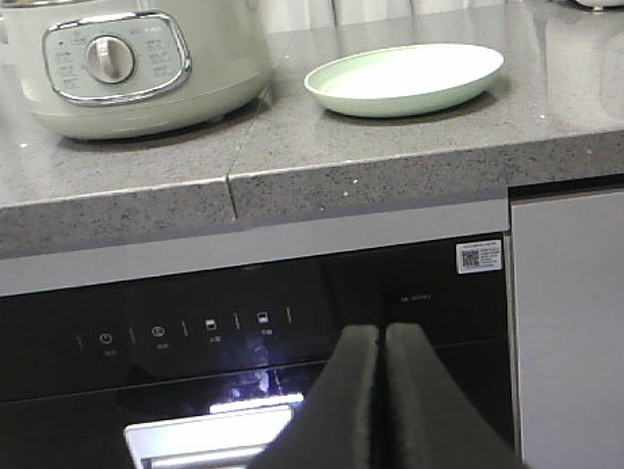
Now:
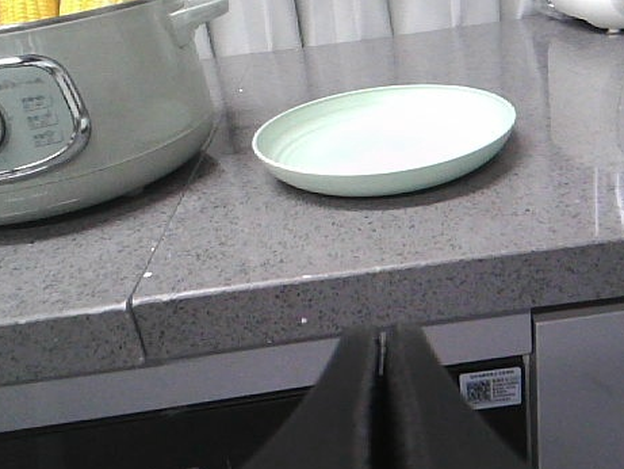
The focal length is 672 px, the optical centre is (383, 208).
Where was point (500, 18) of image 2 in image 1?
[505, 0]
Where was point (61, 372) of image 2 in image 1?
[177, 228]
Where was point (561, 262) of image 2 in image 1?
[526, 153]
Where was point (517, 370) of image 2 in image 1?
[498, 242]
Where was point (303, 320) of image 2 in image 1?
[345, 193]
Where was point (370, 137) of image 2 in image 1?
[392, 83]
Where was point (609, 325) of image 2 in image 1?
[565, 206]
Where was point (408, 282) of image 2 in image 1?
[418, 166]
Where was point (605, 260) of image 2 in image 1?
[558, 152]
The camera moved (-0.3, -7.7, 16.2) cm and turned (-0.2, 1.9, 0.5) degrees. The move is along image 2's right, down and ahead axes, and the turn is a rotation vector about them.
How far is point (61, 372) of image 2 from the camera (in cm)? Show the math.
Match in image 1: (177, 228)
Lens distortion: small
With the camera's turn undone = (177, 228) rotated by (0.2, -1.9, -0.5) degrees = (153, 228)
Shift in y = 228 − 372 = -144 px
Pixels from centre = 228 − 208 = 20 px
Depth = (focal length × move down − pixels from centre × move ahead) ÷ shift = (672 × (-7.7) − 20 × 16.2) ÷ (-144) = (-5174.4 − 324) ÷ (-144) = -5498.4 ÷ (-144) = 38.2 cm
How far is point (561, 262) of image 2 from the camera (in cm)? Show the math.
Match in image 1: (526, 153)
Lens distortion: small
With the camera's turn undone = (526, 153) rotated by (0.2, -1.9, -0.5) degrees = (502, 150)
Shift in y = 150 − 262 = -112 px
Pixels from centre = 150 − 208 = -58 px
Depth = (focal length × move down − pixels from centre × move ahead) ÷ shift = (672 × (-7.7) − (-58) × 16.2) ÷ (-112) = (-5174.4 − (-939.6)) ÷ (-112) = -4234.8 ÷ (-112) = 37.8 cm
